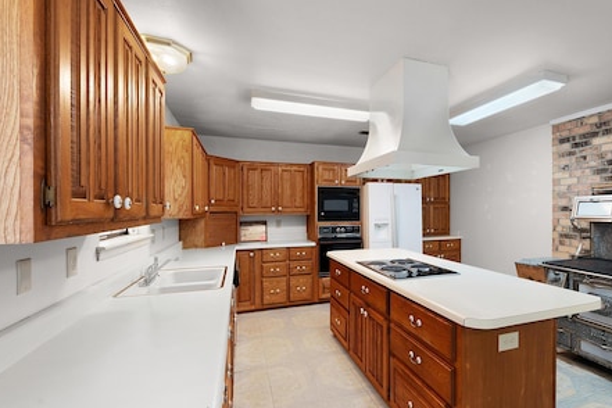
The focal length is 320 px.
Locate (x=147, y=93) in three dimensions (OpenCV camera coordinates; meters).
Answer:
(-0.72, -0.52, 1.70)

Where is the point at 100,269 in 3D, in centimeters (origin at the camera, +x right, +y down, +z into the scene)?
(-113, 39, 205)

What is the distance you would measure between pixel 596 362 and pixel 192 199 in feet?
12.8

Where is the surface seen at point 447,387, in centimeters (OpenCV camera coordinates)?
(70, 90, 140)

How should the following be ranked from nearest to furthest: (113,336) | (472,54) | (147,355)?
(147,355) → (113,336) → (472,54)

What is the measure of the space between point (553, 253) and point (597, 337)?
150cm

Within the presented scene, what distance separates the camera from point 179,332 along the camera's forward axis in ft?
4.59

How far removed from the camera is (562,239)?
3298 mm

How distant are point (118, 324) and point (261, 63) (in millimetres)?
1920

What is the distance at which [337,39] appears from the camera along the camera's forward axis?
2.10 m

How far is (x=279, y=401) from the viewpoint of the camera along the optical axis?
234 cm

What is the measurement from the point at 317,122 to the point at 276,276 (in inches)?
85.6

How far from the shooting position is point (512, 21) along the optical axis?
5.64 ft

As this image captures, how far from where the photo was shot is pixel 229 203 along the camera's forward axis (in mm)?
4492

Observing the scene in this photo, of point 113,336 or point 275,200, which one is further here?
point 275,200

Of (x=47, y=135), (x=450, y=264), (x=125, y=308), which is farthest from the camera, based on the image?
(x=450, y=264)

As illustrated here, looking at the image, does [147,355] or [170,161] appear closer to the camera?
[147,355]

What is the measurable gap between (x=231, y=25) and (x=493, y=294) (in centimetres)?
221

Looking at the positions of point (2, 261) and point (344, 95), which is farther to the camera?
point (344, 95)

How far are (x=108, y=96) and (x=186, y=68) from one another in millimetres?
1636

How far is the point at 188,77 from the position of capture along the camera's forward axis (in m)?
2.86

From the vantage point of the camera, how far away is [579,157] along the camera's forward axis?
10.2 ft

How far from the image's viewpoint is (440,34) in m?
1.92
